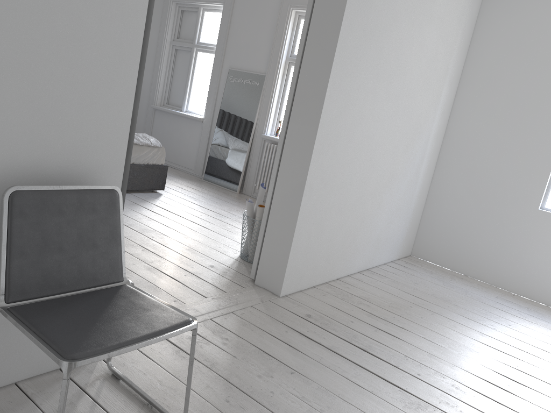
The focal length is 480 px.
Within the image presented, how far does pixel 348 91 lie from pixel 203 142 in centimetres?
392

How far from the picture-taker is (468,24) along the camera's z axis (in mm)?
4357

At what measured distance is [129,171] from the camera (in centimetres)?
491

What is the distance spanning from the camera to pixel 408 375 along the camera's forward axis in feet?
8.14

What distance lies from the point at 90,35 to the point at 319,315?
6.78 feet

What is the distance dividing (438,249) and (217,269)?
8.14ft

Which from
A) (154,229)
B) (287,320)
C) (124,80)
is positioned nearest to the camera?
(124,80)

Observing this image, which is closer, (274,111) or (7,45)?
(7,45)

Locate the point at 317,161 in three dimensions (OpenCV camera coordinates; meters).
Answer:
(0.26, -0.27, 3.02)

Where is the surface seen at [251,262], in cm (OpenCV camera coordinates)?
(-18, 45, 367)

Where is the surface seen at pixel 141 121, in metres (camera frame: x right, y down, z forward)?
(-2.12, -1.32, 7.53)

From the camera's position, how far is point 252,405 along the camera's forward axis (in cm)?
196

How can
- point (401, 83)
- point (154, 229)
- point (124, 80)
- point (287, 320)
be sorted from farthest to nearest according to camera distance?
1. point (154, 229)
2. point (401, 83)
3. point (287, 320)
4. point (124, 80)

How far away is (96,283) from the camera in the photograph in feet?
5.62

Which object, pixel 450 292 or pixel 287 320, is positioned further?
pixel 450 292

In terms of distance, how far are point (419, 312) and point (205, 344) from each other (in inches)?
68.0

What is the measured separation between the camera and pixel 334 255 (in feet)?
11.8

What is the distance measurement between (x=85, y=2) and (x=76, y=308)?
1012 mm

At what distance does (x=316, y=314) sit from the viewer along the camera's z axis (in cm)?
299

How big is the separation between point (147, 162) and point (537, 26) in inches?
154

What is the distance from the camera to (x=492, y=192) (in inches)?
176

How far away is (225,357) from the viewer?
7.47 ft

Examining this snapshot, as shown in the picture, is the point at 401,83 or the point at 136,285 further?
the point at 401,83
